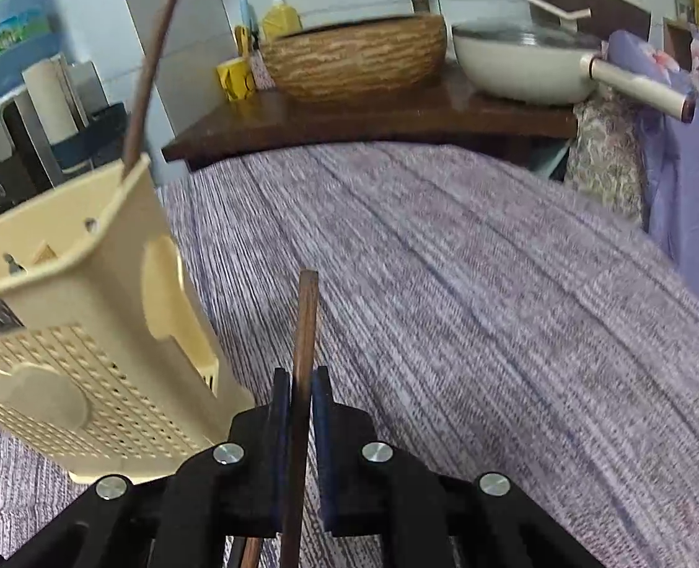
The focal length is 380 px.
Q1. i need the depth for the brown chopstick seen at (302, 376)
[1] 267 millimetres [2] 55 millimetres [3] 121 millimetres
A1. [3] 121 millimetres

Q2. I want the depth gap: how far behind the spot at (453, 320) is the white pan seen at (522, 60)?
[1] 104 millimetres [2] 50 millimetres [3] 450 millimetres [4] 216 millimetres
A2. [4] 216 millimetres

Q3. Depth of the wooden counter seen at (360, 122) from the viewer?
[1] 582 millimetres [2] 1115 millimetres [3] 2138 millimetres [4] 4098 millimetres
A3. [1] 582 millimetres

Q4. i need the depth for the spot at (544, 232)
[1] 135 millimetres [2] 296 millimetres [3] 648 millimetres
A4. [2] 296 millimetres

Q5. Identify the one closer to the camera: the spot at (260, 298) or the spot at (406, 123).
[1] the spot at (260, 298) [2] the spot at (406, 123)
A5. [1] the spot at (260, 298)

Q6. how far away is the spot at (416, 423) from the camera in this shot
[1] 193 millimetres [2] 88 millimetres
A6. [1] 193 millimetres

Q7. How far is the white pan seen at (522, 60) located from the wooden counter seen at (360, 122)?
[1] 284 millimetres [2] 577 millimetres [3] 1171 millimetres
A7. [1] 284 millimetres

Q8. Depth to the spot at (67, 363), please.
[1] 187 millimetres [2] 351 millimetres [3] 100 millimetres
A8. [3] 100 millimetres

